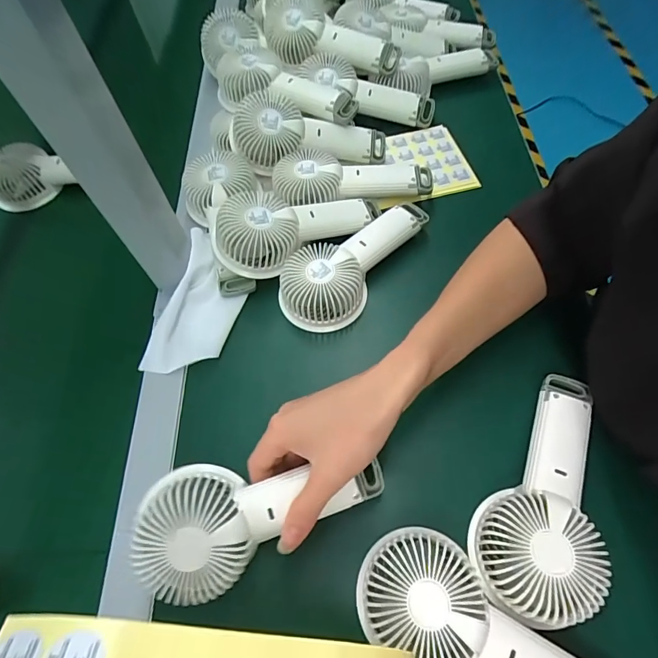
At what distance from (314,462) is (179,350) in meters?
0.189

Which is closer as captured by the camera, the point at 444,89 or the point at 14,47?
the point at 14,47

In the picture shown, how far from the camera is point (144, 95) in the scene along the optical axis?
3.791 ft

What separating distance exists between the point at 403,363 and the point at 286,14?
49.6cm

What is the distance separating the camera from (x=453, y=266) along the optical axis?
52.2 cm

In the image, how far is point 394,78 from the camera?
0.525 m

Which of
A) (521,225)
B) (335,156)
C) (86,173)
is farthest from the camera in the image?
(335,156)

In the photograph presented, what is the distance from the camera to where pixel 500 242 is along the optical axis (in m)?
0.357

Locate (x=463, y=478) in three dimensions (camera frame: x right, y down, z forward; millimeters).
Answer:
(128, 142, 392)

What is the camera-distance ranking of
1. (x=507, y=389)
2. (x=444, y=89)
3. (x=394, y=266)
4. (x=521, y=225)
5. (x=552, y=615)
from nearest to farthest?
(x=552, y=615) → (x=521, y=225) → (x=507, y=389) → (x=394, y=266) → (x=444, y=89)

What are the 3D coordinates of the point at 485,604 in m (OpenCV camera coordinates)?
(0.103, 0.182, 0.271)

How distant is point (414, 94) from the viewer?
20.49 inches

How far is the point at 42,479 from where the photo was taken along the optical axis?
1.900 feet

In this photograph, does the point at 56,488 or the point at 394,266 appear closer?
the point at 394,266

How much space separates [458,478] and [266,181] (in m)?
0.395

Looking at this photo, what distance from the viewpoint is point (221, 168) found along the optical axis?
1.507ft

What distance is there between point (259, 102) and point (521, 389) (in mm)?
419

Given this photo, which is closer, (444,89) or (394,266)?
(394,266)

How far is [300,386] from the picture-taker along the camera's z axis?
417 mm

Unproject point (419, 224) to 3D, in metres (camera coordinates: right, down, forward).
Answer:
(0.096, -0.111, 0.437)

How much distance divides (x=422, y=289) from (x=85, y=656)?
0.421 meters

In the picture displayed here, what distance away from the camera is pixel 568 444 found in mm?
319

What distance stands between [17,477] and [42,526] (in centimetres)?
7.6
